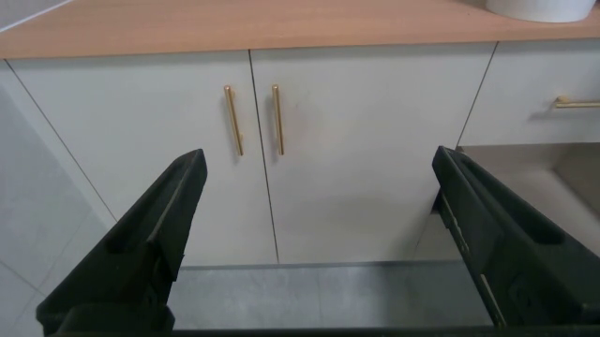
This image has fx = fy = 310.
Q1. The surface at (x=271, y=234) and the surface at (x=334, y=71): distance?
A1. approx. 464 mm

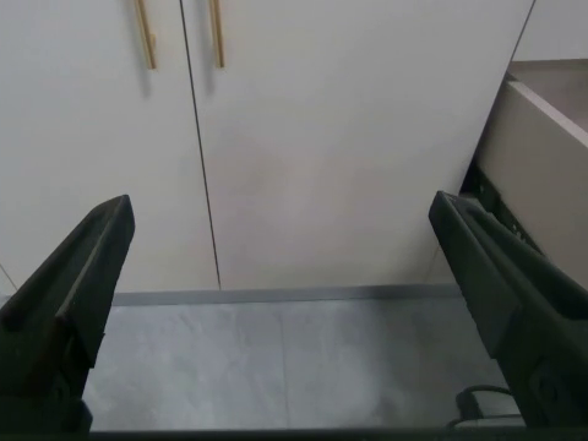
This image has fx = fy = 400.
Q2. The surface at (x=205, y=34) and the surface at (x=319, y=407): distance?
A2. approx. 628 mm

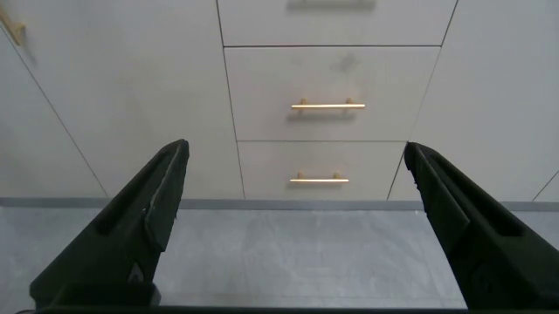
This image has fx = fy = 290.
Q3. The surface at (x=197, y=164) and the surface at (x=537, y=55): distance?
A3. approx. 799 mm

